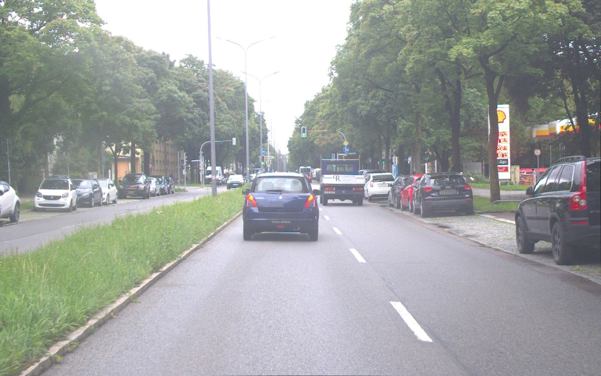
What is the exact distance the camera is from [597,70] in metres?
52.7

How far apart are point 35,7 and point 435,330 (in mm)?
42024

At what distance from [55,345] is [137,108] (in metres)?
65.3

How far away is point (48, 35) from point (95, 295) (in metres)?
41.3

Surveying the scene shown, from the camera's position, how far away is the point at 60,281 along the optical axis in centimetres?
1064

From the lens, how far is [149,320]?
11033mm

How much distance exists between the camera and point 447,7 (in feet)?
118

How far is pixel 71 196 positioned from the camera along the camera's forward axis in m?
48.8

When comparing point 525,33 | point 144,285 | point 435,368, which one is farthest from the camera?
point 525,33

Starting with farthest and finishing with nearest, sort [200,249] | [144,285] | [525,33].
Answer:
[525,33]
[200,249]
[144,285]

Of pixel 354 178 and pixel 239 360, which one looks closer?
pixel 239 360

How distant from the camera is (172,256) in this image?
15.2 meters

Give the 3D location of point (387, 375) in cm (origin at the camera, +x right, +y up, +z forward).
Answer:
(68, -144, 811)

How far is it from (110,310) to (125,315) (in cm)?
57

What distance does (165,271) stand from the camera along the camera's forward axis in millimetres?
15053

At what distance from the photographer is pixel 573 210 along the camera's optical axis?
16.9 meters

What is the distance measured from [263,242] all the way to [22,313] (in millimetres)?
14884

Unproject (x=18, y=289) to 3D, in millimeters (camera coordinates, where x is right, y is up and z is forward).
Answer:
(-2438, -915, 9335)

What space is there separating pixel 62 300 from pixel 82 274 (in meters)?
1.75

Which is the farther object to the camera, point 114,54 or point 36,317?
point 114,54

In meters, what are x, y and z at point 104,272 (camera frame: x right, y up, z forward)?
(-2.13, -0.96, 11.77)

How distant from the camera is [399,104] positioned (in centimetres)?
6697

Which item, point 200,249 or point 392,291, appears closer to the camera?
point 392,291
